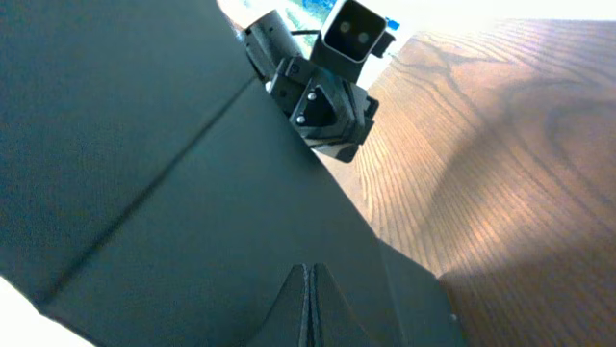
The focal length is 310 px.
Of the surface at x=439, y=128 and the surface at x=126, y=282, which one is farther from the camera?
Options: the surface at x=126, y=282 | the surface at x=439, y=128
the surface at x=439, y=128
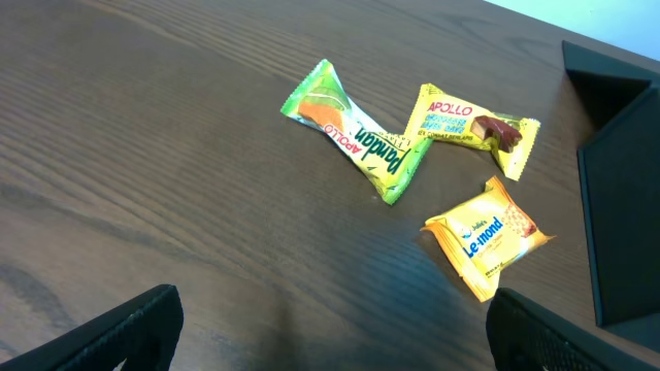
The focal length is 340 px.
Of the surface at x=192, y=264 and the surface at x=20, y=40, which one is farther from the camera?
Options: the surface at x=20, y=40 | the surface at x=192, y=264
the surface at x=20, y=40
